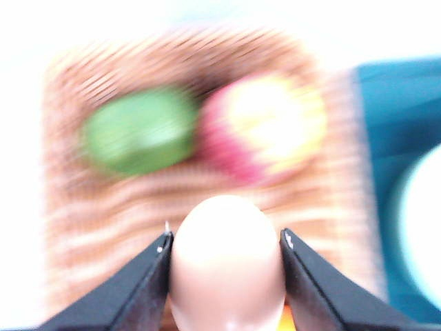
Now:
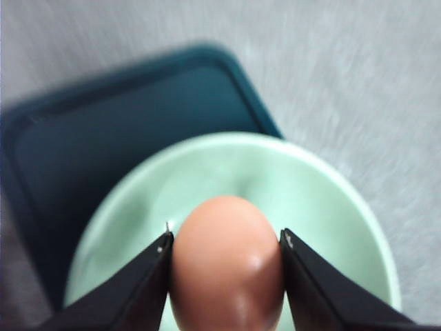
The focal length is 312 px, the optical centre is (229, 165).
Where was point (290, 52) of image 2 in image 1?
out of view
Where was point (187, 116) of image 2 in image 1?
out of view
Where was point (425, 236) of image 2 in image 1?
out of view
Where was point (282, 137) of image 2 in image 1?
out of view
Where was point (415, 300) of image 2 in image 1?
out of view
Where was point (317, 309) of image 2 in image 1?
on the gripper
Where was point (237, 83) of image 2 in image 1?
out of view
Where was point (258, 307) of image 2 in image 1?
moved
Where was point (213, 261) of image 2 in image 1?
moved
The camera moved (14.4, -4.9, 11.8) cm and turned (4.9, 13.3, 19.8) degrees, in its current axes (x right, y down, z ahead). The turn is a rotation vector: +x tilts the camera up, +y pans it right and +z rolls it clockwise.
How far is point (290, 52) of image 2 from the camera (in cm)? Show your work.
Match in image 1: out of view, so can't triangulate
Depth by eye: about 24.7 cm
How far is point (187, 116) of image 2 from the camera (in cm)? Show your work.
Match in image 1: out of view, so can't triangulate
Depth by eye: about 20.7 cm
